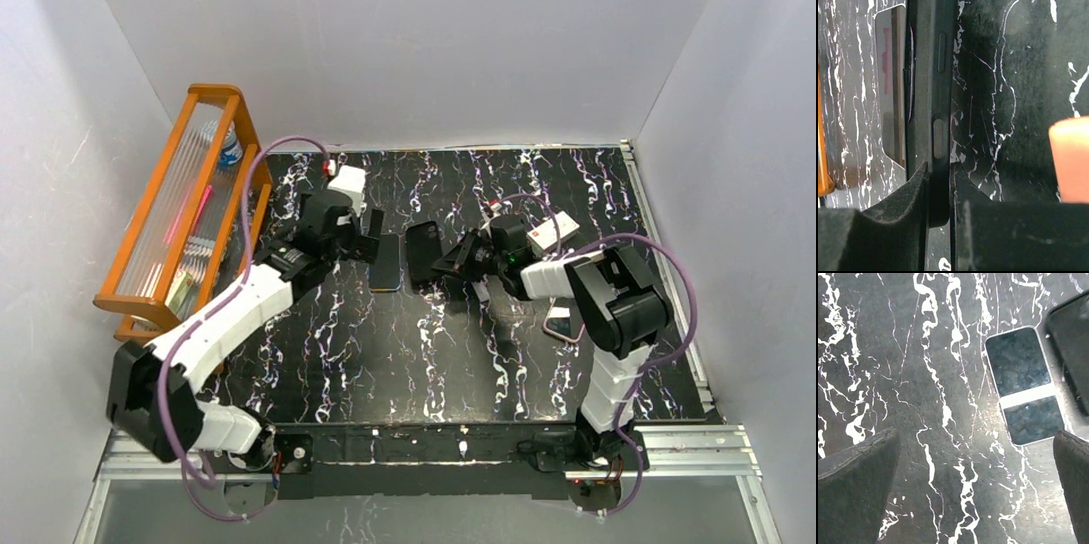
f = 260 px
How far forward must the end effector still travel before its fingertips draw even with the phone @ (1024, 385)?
Roughly 14.9cm.
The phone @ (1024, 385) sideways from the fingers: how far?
5.9cm to the right.
